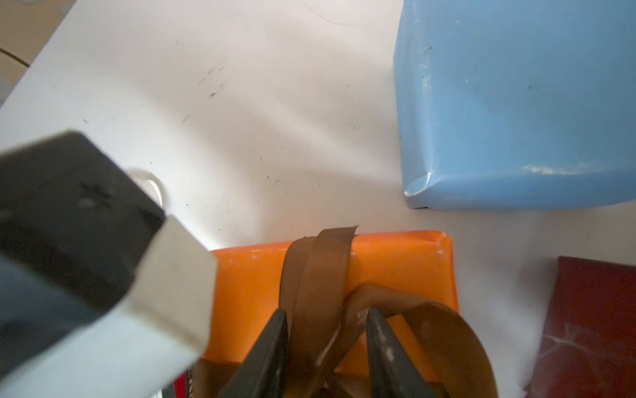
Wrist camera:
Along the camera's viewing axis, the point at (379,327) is 8.2 cm out.
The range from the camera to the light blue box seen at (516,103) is 11.3 cm.
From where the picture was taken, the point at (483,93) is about 11.8 cm away.
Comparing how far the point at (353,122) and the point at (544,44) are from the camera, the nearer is the point at (544,44).
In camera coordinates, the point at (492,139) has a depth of 11.3 cm.
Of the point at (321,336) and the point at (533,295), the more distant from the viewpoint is the point at (533,295).
